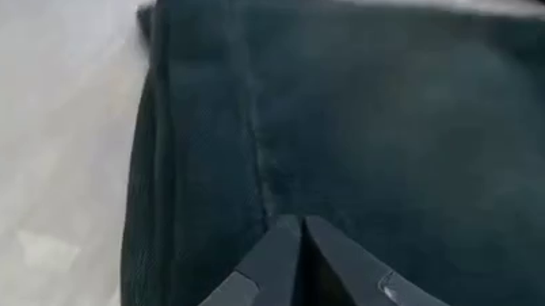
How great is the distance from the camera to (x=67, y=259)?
0.594ft

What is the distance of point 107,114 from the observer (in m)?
0.251

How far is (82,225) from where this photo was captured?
0.637 ft

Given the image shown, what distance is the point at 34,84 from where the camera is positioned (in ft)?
0.841

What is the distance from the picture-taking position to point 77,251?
0.606 feet

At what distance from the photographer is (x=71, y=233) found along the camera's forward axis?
0.190m

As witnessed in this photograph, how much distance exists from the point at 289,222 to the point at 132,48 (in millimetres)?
245

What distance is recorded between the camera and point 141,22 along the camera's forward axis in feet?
1.072

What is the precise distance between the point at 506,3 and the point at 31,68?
0.498 m

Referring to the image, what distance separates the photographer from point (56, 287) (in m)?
0.171

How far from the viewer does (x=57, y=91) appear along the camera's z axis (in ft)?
0.842

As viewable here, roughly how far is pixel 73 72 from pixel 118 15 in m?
0.080

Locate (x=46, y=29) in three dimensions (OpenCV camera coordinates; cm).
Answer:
(-15.8, -8.7, 30.2)

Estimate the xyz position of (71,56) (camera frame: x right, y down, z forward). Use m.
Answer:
(-0.132, -0.064, 0.284)

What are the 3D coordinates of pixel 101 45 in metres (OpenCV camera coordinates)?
(-0.119, -0.074, 0.300)

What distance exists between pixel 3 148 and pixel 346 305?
211 millimetres

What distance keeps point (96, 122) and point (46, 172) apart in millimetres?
44
